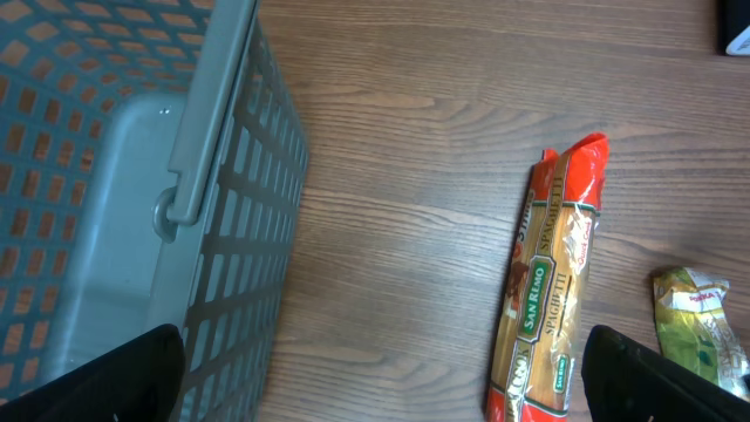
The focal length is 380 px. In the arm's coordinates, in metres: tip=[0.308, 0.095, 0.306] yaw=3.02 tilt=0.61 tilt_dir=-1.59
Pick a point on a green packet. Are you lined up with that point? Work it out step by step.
Green packet: at (699, 341)
Spot straight below the gripper: (397, 288)
Gap right in the image ≈ 0.272 m
Gap up in the image ≈ -0.042 m
Image right, in the arm's axes = (cos(yaw), sin(yaw)) = (cos(3.02), sin(3.02)) = (-0.993, 0.121)
Image up, in the arm's axes = (-sin(yaw), cos(yaw)) = (-0.121, -0.993)
Move = gap right · image right + gap up · image up = 0.272 · (-0.993, 0.121) + (-0.042) · (-0.121, -0.993) = (-0.265, 0.075) m
Target = tip + move = (0.308, 0.095) + (-0.265, 0.075) = (0.043, 0.170) m
Distance to move = √((-0.265)² + 0.075²) = 0.275 m
Lined up (within 0.02 m)? 0.275 ≥ 0.02, so no
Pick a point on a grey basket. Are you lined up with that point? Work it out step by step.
Grey basket: at (155, 150)
Spot straight below the gripper: (397, 288)
Gap right in the image ≈ -0.285 m
Gap up in the image ≈ 0.155 m
Image right, in the arm's axes = (cos(yaw), sin(yaw)) = (cos(3.02), sin(3.02)) = (-0.993, 0.121)
Image up, in the arm's axes = (-sin(yaw), cos(yaw)) = (-0.121, -0.993)
Move = gap right · image right + gap up · image up = -0.285 · (-0.993, 0.121) + 0.155 · (-0.121, -0.993) = (0.264, -0.188) m
Target = tip + move = (0.308, 0.095) + (0.264, -0.188) = (0.572, -0.093) m
Distance to move = √(0.264² + (-0.188)²) = 0.324 m
Lined up (within 0.02 m)? 0.324 ≥ 0.02, so no
